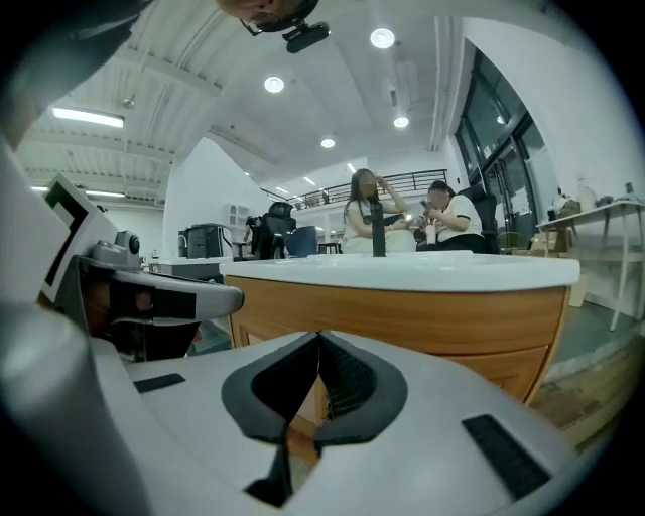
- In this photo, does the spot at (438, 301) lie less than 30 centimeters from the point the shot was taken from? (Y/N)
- Y
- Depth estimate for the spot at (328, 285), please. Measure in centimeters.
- 19.4 centimeters
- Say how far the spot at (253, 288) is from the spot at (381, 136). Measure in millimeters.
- 6752 millimeters
